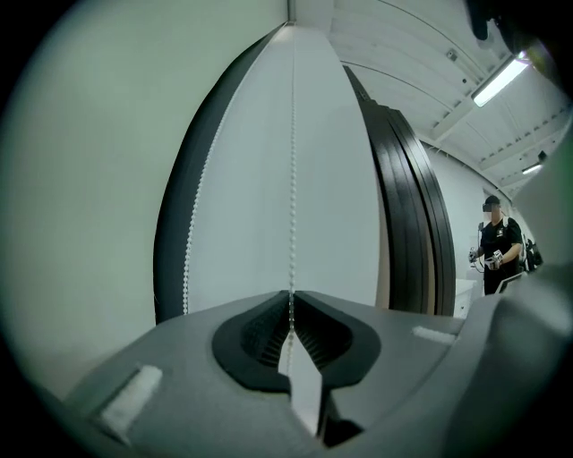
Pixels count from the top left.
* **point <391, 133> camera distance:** 36.5 cm
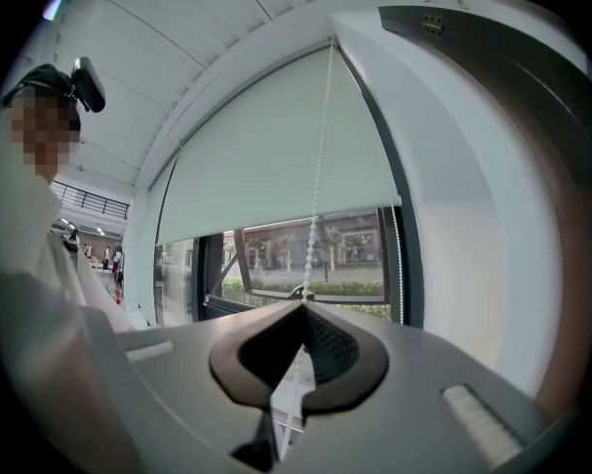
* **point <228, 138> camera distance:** 73.0 cm
